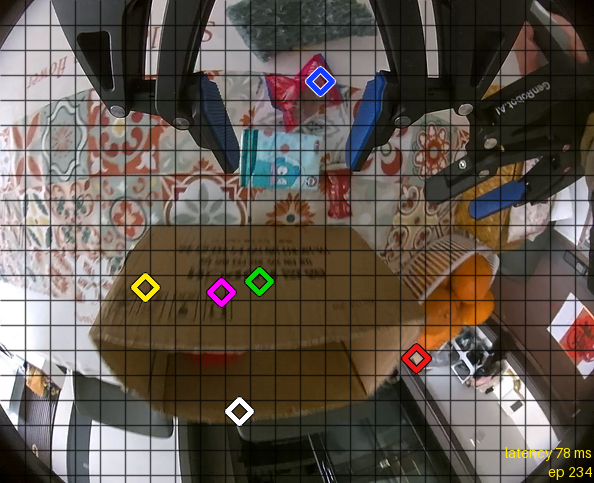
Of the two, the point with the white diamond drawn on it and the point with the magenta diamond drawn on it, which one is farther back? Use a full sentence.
Checking the point with the white diamond drawn on it against the point with the magenta diamond drawn on it, the farther from the camera turns out to be the point with the white diamond drawn on it.
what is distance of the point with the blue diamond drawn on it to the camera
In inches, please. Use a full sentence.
Looking through the camera, the point with the blue diamond drawn on it is about 6.7 in away.
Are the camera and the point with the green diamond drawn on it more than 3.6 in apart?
yes
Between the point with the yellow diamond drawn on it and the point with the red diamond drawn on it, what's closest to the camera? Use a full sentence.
Of the point with the yellow diamond drawn on it and the point with the red diamond drawn on it, nearest the camera position is the point with the yellow diamond drawn on it.
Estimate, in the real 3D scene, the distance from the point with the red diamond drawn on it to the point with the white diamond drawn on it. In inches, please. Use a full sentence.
The segment joining the point with the red diamond drawn on it and the point with the white diamond drawn on it has a length of 63.4 in.
